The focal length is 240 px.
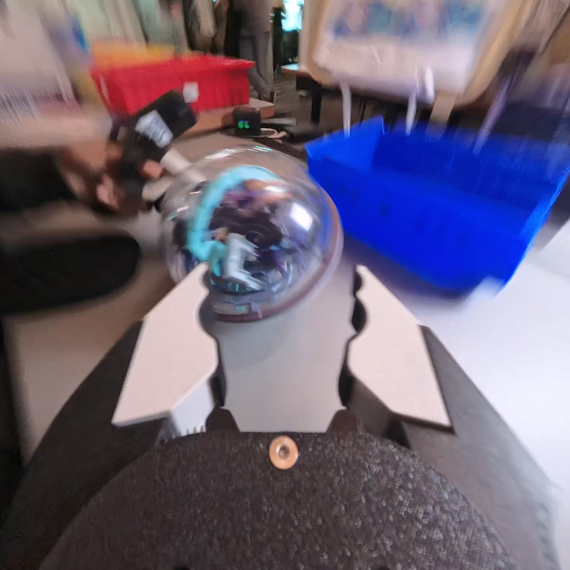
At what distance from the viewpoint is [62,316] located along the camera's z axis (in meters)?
0.254

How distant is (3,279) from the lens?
0.260m

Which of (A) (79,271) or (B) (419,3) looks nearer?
(A) (79,271)

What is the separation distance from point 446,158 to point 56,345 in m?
0.585

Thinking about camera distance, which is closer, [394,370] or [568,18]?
[394,370]

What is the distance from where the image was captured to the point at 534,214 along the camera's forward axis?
0.347 metres

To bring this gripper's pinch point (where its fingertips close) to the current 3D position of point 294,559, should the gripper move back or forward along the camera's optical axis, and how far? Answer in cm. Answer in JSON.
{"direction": "back", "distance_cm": 11.5}

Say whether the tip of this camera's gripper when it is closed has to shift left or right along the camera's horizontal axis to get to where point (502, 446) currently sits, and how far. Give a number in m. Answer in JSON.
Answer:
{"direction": "right", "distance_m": 0.049}

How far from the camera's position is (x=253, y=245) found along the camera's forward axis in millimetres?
175

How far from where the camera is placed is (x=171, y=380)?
68 mm

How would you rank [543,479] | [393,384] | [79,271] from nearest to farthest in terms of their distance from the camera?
[393,384]
[543,479]
[79,271]

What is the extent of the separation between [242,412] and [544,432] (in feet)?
0.844

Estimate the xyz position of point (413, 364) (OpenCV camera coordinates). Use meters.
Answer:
(0.039, 0.024, 0.073)

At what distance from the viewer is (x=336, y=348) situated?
24.6 cm

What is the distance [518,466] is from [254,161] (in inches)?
8.21

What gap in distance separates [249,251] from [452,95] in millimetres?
455

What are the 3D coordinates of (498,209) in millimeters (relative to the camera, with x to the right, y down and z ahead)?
(338, -119, 378)

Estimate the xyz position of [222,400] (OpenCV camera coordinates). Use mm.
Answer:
(-20, 38, 78)

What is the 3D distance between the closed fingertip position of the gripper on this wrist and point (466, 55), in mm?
478

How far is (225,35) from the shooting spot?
9.405 feet

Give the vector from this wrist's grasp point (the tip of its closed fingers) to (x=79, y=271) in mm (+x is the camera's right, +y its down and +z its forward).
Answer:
(-235, -1, 121)

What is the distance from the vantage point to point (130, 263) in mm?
298

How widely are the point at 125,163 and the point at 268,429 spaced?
0.308 meters

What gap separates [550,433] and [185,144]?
81.5cm

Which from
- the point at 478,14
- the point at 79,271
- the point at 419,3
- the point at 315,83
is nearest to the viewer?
the point at 79,271

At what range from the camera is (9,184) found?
288mm

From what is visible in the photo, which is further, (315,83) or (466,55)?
(315,83)
